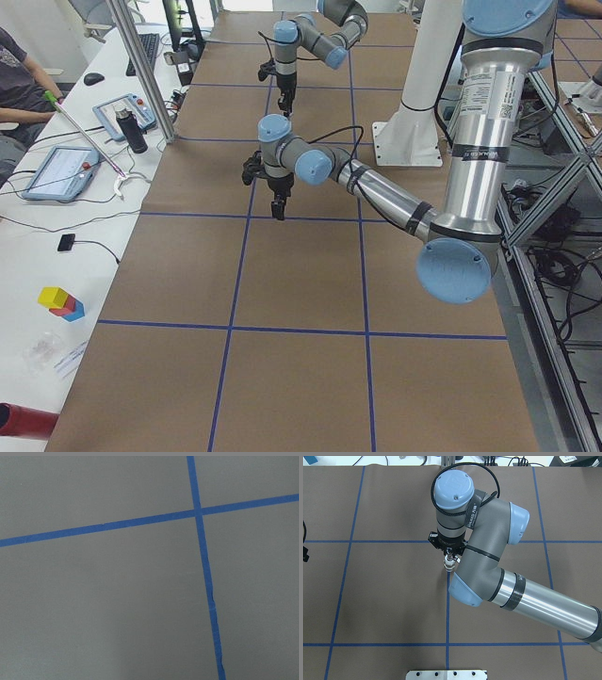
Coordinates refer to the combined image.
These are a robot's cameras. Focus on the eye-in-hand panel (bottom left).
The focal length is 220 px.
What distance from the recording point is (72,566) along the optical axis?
30.7 centimetres

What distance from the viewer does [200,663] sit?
1.031 ft

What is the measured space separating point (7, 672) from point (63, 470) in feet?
0.990

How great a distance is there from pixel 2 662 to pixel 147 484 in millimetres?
329

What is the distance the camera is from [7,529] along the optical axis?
0.995 feet

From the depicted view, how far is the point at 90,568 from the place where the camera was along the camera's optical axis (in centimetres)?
30.7

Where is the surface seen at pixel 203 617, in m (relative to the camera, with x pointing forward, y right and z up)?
(0.311, 0.077, -0.069)

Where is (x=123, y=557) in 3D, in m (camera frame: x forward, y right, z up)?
(0.306, -0.037, 0.016)

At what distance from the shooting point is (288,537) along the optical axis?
1.007 ft

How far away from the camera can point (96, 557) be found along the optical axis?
306mm

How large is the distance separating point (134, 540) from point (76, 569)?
9.2cm

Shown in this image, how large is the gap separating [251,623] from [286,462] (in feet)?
0.766

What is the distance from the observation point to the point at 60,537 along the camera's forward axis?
0.305m

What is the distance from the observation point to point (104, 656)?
0.313 meters
